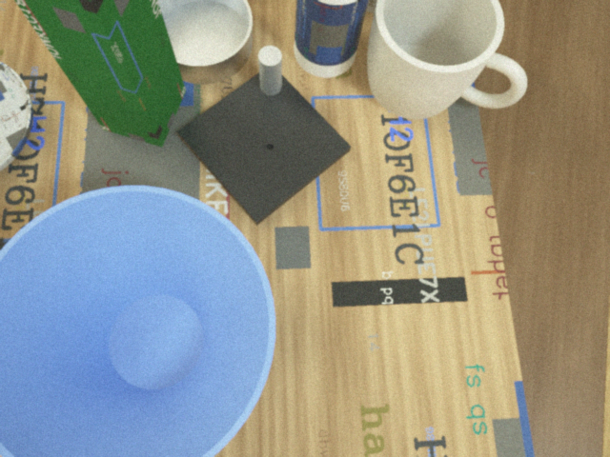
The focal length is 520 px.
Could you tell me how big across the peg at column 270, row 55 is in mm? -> ~16 millimetres
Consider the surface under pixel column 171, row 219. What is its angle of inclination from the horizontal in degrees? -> ~61 deg
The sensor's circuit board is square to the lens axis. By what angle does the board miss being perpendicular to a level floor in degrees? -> ~73 deg
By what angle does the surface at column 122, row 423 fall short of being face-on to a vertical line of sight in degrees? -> ~60 deg
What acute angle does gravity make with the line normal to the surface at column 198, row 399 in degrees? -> ~60 deg
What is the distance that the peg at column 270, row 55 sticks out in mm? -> ~38 millimetres
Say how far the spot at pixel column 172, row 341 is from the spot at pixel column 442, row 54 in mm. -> ~295 millimetres
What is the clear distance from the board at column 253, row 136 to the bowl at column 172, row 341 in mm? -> ~57 millimetres
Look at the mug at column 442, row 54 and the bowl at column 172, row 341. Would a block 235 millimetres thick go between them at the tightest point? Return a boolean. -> False
